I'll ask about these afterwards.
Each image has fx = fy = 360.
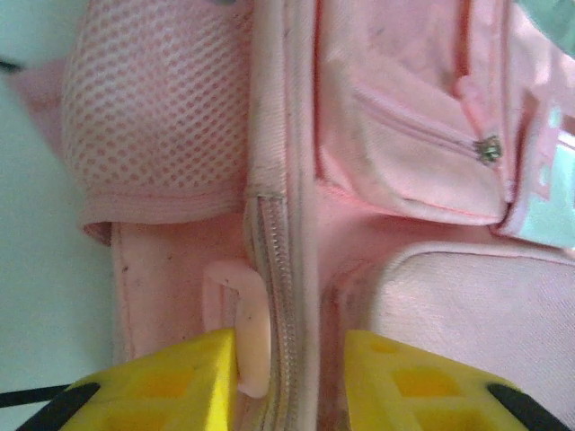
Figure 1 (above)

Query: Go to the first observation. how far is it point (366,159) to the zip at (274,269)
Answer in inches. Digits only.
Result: 1.8
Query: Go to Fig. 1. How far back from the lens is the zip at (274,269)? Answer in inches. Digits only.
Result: 3.6
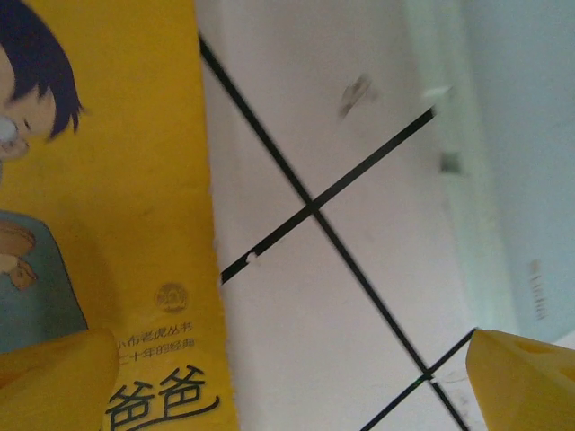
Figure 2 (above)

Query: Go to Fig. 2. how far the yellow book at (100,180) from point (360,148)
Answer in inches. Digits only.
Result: 3.5
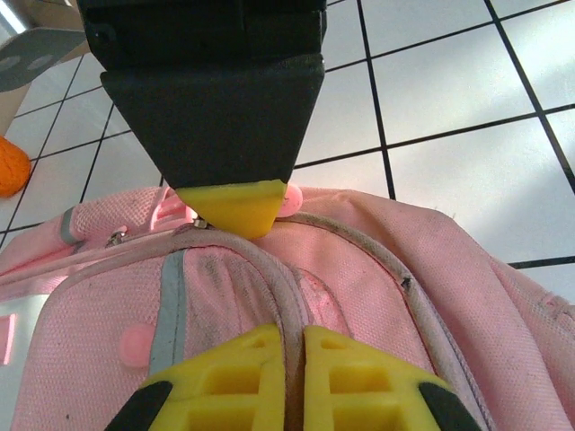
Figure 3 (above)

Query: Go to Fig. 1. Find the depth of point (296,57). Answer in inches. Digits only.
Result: 3.9
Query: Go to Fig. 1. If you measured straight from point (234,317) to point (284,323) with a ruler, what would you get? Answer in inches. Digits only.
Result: 0.6
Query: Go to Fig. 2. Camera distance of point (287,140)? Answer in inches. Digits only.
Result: 4.9
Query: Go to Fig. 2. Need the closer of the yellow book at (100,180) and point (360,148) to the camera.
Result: yellow book at (100,180)
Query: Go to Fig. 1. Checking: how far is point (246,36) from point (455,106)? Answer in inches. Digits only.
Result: 3.8
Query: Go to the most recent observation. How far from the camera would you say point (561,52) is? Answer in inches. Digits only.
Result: 9.6
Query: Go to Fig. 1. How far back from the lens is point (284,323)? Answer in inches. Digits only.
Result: 3.5
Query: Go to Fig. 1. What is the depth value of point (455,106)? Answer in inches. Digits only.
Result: 6.0
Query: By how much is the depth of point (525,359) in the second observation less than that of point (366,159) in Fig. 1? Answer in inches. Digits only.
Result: 1.3
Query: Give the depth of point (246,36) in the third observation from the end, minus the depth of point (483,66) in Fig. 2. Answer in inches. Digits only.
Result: -1.3
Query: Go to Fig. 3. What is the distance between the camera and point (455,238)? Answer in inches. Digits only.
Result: 5.4
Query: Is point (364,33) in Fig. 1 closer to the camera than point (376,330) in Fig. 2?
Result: Yes
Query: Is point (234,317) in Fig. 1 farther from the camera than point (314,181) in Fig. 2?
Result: No
